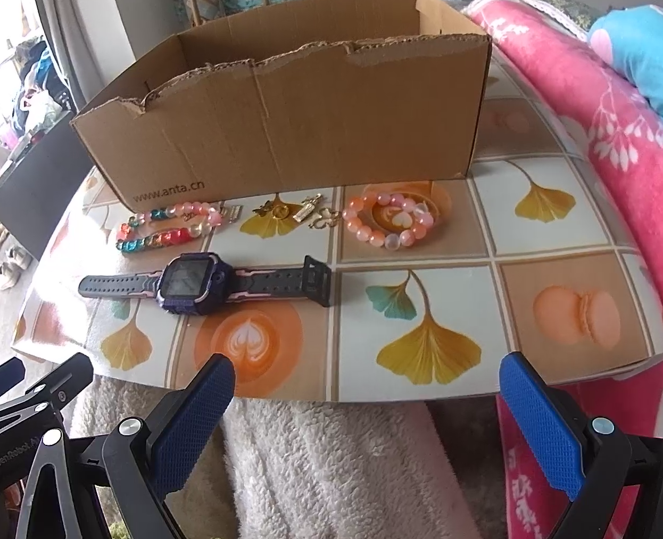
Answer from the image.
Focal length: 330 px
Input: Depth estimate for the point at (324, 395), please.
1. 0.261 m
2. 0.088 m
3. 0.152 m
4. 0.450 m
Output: 3
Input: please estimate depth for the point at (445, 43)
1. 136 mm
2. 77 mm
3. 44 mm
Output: 1
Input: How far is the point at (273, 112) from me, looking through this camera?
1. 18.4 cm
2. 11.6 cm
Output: 1
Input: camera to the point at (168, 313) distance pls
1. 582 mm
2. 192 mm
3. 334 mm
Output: 2
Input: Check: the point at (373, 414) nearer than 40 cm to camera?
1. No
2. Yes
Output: 2
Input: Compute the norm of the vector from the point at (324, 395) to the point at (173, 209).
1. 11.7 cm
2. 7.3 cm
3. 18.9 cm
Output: 3
